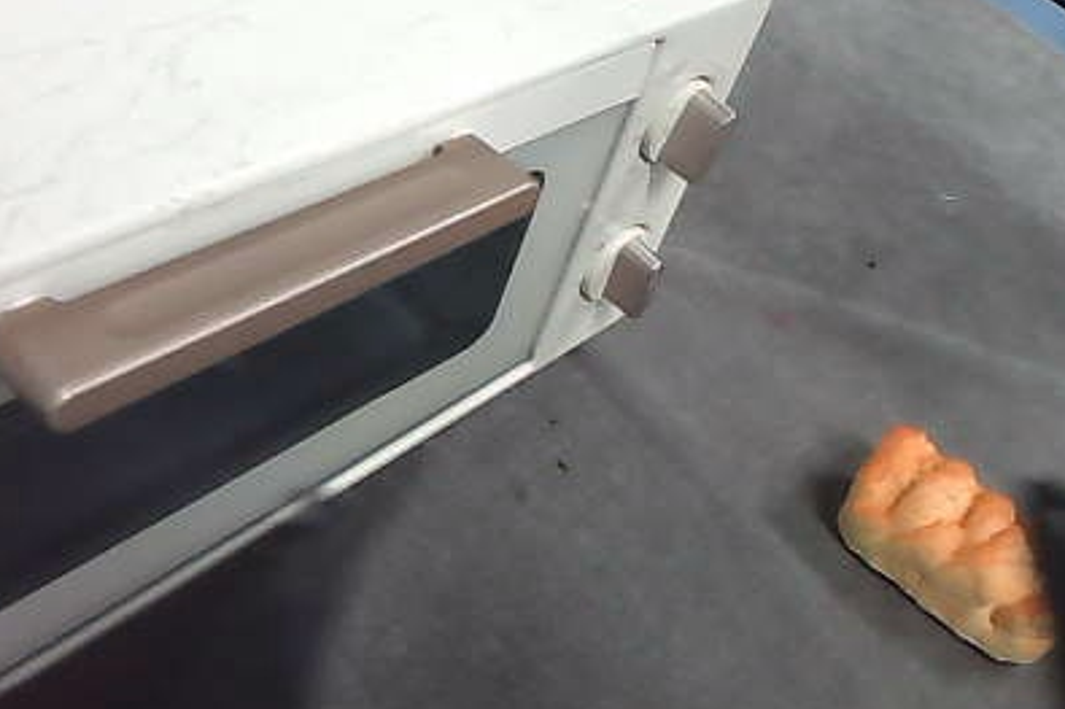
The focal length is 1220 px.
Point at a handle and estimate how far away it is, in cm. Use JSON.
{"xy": [249, 287], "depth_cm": 26.8}
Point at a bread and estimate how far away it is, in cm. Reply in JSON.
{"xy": [953, 540], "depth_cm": 50.0}
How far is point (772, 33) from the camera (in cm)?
83.1
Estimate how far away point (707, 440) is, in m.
0.543
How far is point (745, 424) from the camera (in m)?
0.559
